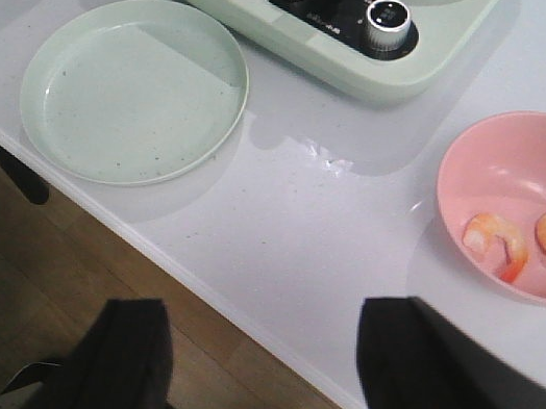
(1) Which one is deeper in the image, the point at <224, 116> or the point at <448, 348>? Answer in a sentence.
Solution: I think the point at <224, 116>.
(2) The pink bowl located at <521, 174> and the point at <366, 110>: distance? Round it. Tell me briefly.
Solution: Best guess: 13 cm.
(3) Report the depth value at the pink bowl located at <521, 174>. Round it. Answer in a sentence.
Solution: It's about 39 cm away.
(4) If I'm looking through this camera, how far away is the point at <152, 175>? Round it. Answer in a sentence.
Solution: I'd estimate 40 cm.
